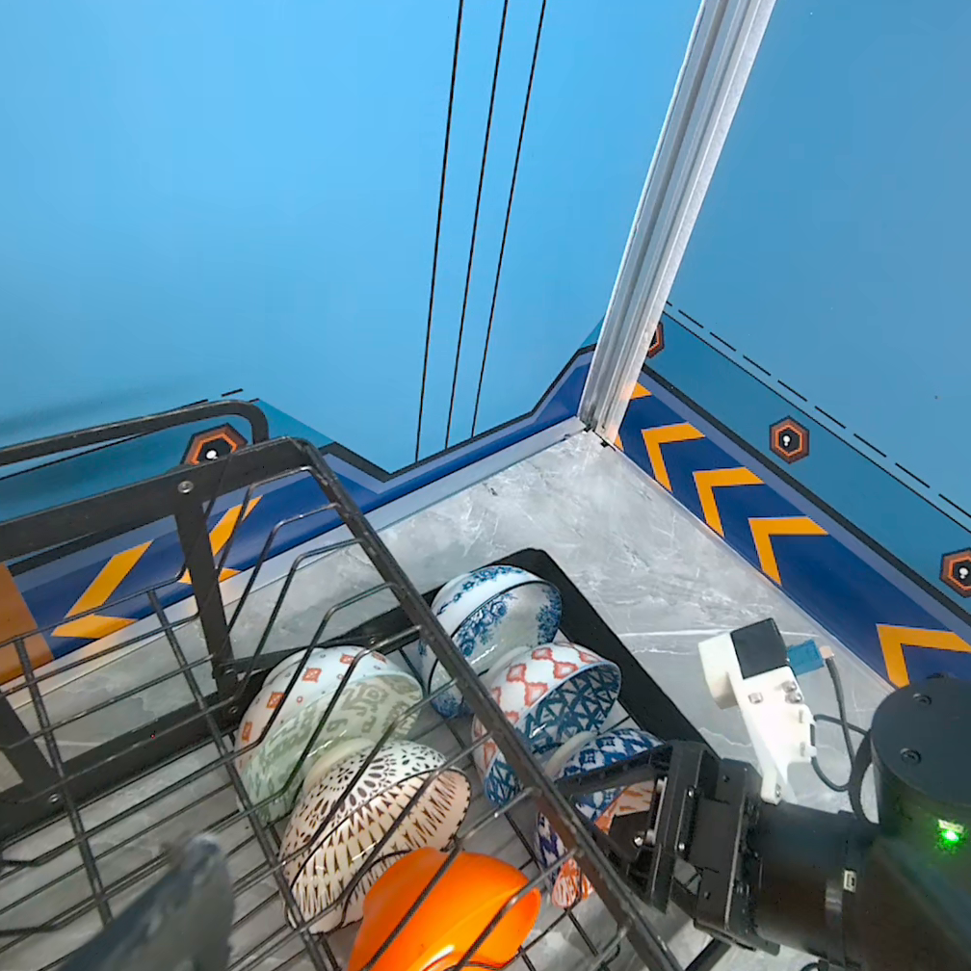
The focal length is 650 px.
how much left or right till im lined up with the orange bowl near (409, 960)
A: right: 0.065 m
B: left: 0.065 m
B
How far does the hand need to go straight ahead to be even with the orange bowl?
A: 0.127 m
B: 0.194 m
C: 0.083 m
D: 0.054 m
A
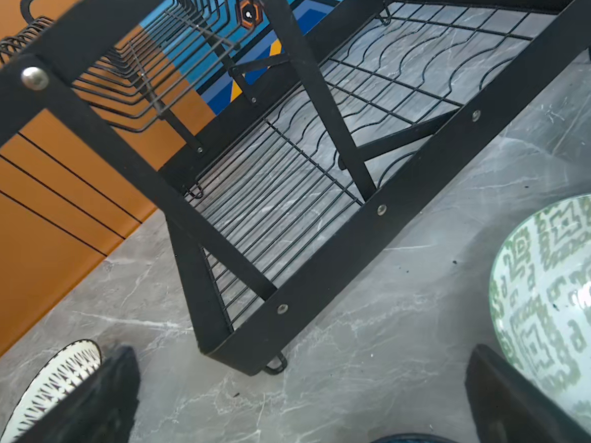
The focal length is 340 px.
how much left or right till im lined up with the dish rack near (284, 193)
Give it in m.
Left: 0.019 m.
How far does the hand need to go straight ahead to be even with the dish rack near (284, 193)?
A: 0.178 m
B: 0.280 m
B
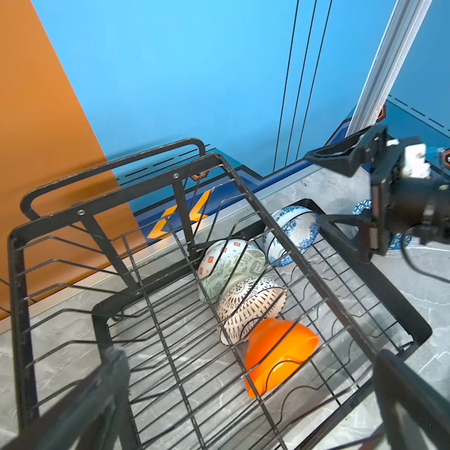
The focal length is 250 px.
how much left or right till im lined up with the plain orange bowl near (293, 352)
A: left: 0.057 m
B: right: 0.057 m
B
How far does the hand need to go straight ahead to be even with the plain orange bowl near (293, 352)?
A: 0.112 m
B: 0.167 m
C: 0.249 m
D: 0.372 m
B
